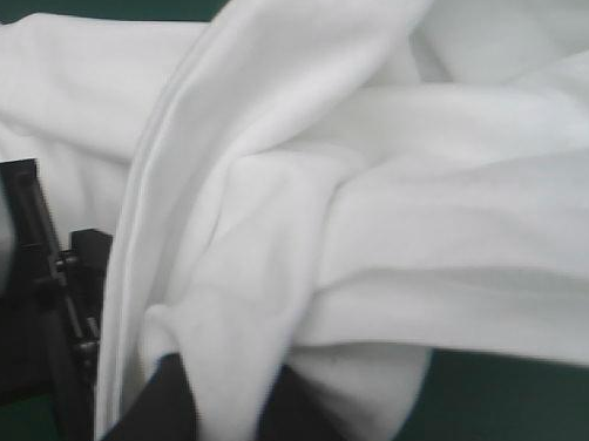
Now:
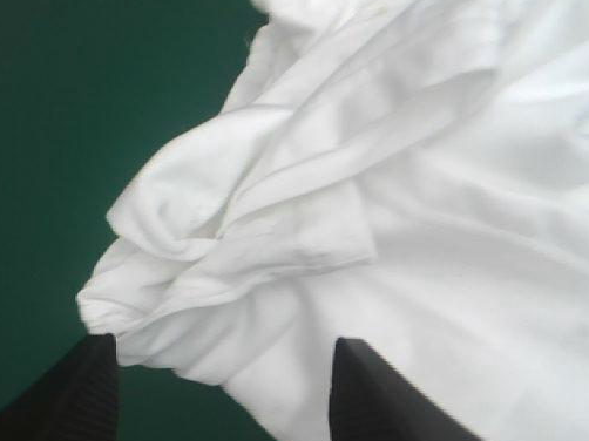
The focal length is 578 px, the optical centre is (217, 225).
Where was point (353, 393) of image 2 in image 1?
on the gripper
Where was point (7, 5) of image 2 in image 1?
out of view
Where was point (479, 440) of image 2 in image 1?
on the gripper
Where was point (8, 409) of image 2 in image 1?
on the gripper
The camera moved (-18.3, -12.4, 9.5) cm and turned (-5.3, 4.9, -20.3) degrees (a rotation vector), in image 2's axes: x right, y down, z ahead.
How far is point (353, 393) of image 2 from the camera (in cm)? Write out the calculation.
Match in image 1: it moves with the camera, so can't triangulate
Depth ≈ 10.3 cm
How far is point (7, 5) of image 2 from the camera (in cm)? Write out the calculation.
Match in image 1: out of view, so can't triangulate
Depth ≈ 39.8 cm
